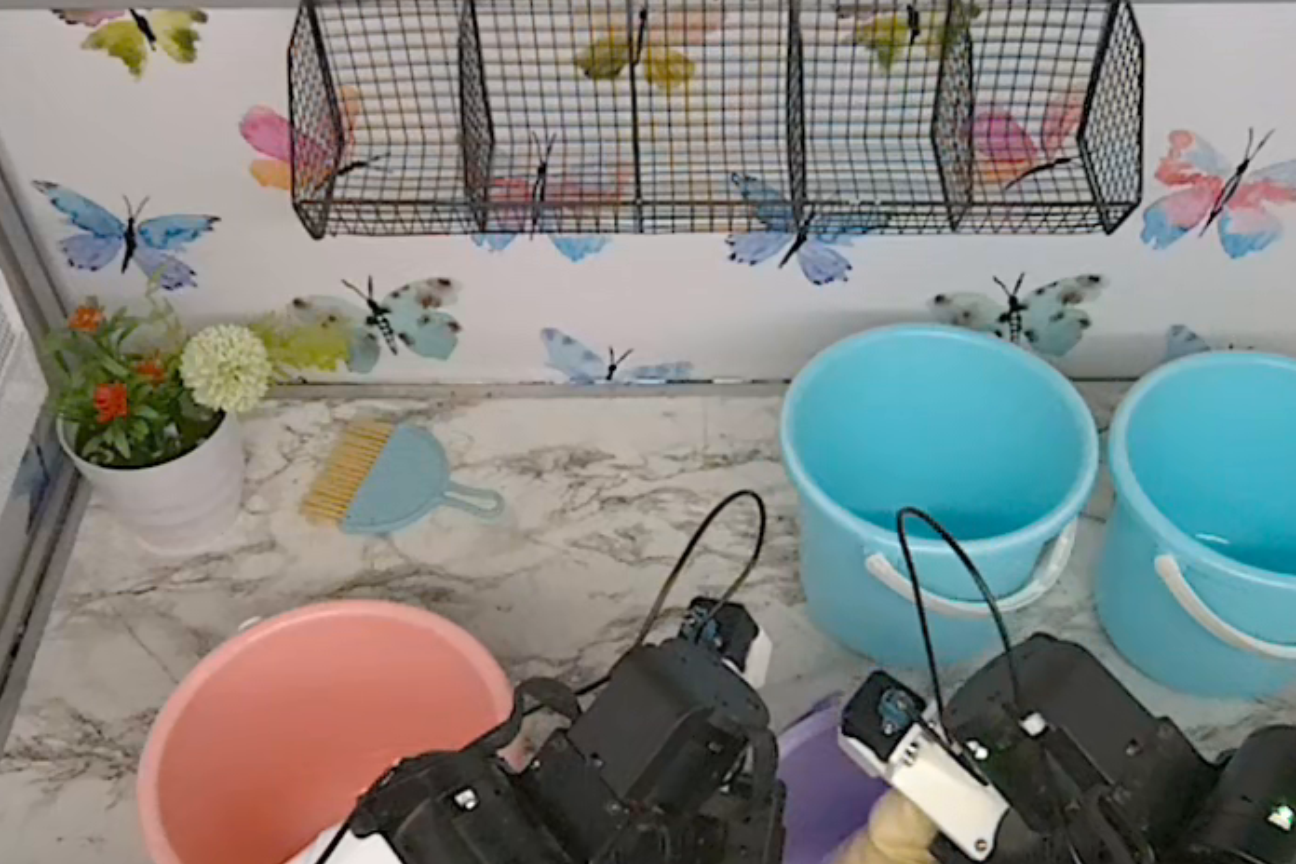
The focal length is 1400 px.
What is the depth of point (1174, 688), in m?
1.041
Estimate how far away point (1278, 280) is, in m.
1.173
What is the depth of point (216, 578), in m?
1.113
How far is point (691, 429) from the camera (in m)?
1.216
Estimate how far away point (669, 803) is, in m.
0.577
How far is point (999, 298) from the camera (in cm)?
121.4
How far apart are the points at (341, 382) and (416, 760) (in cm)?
76.8
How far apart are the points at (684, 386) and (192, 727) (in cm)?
59.4
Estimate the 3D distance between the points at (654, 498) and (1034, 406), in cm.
33.8
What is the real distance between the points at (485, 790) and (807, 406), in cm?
49.4
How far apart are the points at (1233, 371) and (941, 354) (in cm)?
20.5
